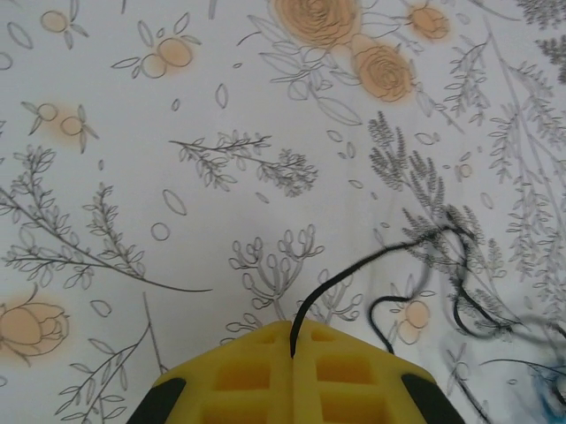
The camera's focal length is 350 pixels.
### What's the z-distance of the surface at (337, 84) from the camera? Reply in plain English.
The estimated depth of the surface at (337, 84) from the camera is 14.6 cm.

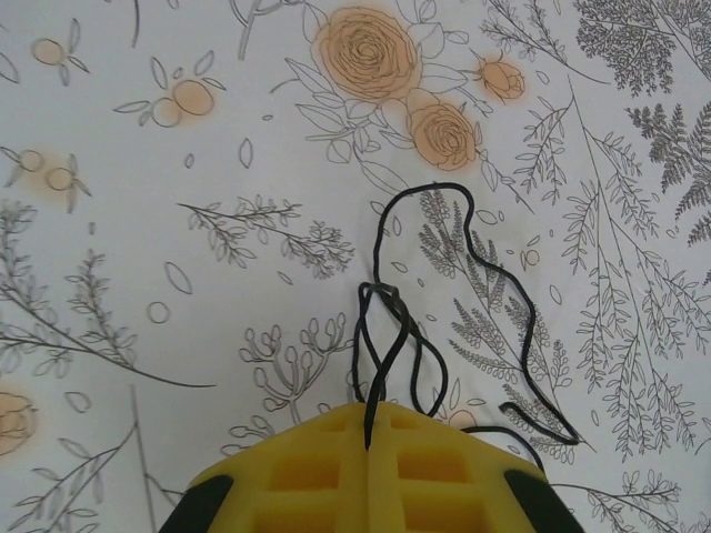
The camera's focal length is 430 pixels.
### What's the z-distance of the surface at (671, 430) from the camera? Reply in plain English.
The estimated depth of the surface at (671, 430) from the camera is 16.7 cm.

